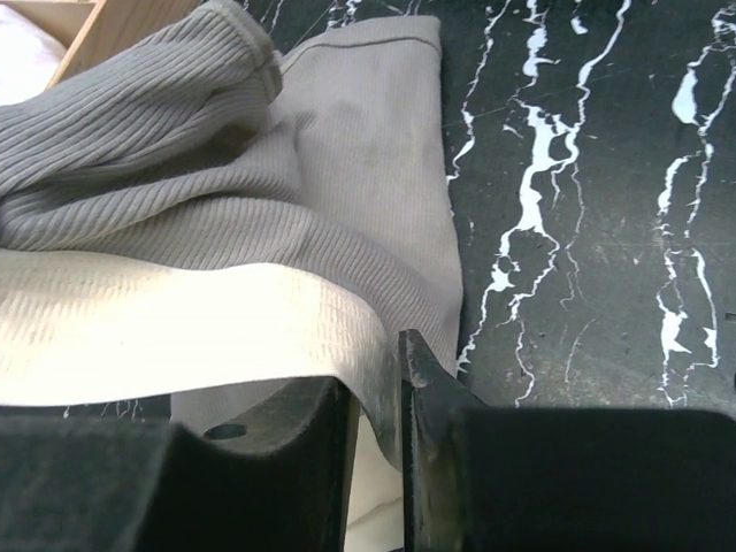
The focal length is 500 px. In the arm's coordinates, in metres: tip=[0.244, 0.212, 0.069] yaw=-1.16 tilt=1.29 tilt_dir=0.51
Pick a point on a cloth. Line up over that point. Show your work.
Cloth: at (17, 52)
Spot straight below the gripper: (377, 340)
Gap right in the picture ≈ -0.233 m
Gap up in the picture ≈ 0.203 m
Picture right, in the arm's axes = (cos(yaw), sin(yaw)) = (cos(-1.16), sin(-1.16)) = (0.399, -0.917)
Picture up, in the arm's axes = (-sin(yaw), cos(yaw)) = (0.917, 0.399)
Move = gap right × picture right + gap up × picture up = -0.233 × (0.399, -0.917) + 0.203 × (0.917, 0.399) = (0.093, 0.295) m
New position = tip + move = (0.244, 0.212) + (0.093, 0.295) = (0.337, 0.507) m
Length of the move = √(0.093² + 0.295²) = 0.309 m
Lined up before moving (within 0.02 m)? 0.309 ≥ 0.02, so no
